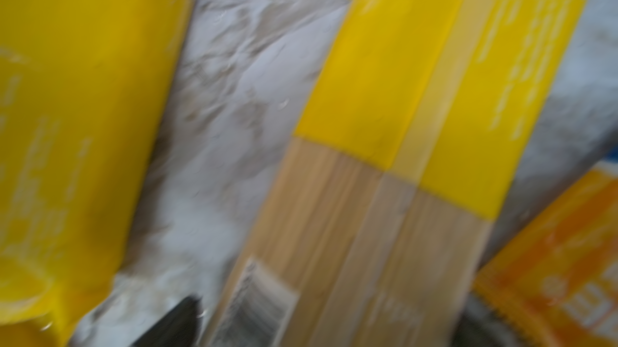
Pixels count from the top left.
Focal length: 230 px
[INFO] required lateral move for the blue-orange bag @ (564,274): Right
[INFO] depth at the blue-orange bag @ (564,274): 3.4 inches
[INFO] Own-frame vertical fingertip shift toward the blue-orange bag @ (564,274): Up
